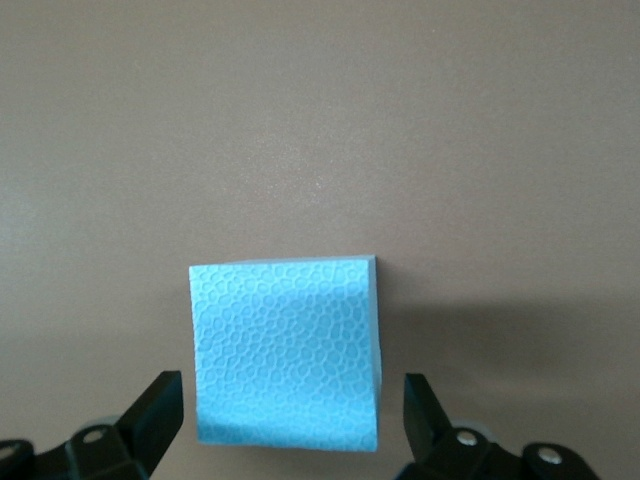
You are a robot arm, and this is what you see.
The estimated distance from the surface at column 603, row 181 to the surface at column 309, row 430 is 15.7 cm.
The estimated distance from the surface at column 609, row 215 to the surface at column 470, row 129 is 6.9 cm.
The estimated distance from the surface at column 167, row 204 to the surface at column 100, row 30 is 10.3 cm.
The camera is separated from the surface at column 470, row 129 by 17.3 cm.
The surface at column 609, row 215 is at a depth of 16.4 cm.
Seen from the camera, the surface at column 100, row 30 lies at a depth of 20.5 cm.
The photo places the surface at column 603, row 181 at a depth of 16.4 cm.
Checking the surface at column 309, row 430 against the surface at column 461, row 298, the farther from the camera turns out to be the surface at column 461, row 298.
